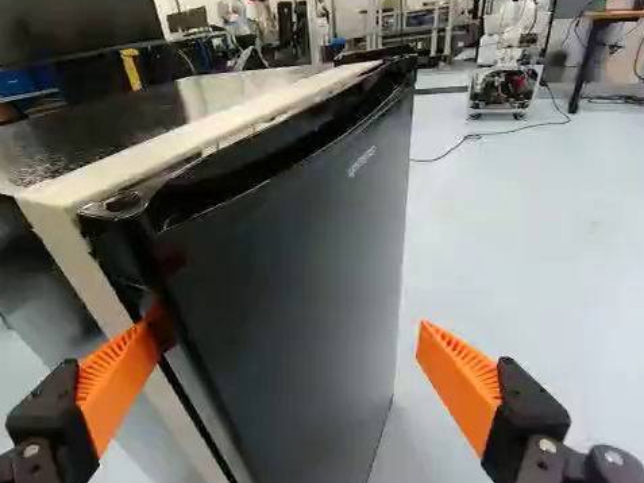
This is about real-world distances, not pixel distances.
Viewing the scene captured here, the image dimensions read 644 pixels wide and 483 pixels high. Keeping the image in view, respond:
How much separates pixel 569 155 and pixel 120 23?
3.666 m

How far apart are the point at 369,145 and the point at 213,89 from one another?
0.631ft

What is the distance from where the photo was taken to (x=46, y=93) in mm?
3284

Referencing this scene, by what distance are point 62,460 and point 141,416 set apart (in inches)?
8.85

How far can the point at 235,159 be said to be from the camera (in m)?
0.172

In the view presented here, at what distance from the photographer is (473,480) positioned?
686 mm

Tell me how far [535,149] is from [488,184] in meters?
0.710

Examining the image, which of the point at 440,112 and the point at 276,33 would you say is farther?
the point at 276,33

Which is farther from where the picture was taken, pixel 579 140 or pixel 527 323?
pixel 579 140

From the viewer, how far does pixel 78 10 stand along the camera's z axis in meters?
2.478

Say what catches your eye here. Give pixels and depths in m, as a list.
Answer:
- door [300, 270]: 0.240 m
- dark lip [269, 169]: 0.196 m

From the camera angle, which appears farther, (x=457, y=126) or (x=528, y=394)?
(x=457, y=126)

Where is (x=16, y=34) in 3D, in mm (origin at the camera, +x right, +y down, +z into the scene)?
(-2417, -1651, 2365)

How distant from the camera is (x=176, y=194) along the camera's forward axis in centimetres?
13.9

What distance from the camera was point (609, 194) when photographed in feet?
5.737

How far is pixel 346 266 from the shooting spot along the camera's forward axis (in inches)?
13.02

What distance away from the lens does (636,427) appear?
0.797m

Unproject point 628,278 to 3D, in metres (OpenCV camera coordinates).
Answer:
(1.103, 0.136, 1.235)
